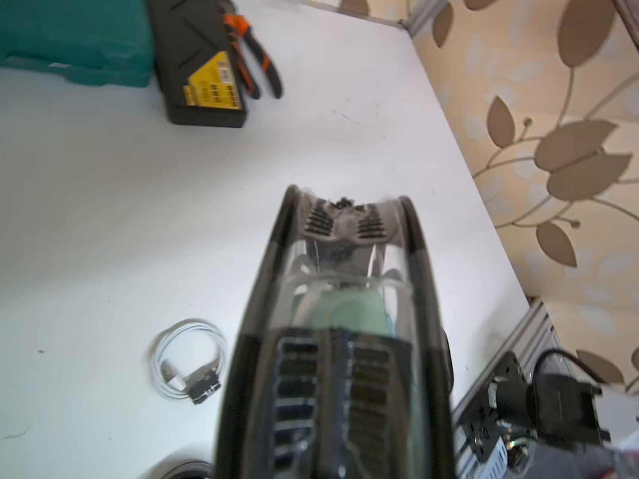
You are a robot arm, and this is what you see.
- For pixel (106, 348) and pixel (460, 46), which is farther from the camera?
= pixel (460, 46)
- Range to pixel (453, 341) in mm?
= 433
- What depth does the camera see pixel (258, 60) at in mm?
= 392
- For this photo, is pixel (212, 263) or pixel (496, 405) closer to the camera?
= pixel (212, 263)
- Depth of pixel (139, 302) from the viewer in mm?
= 264
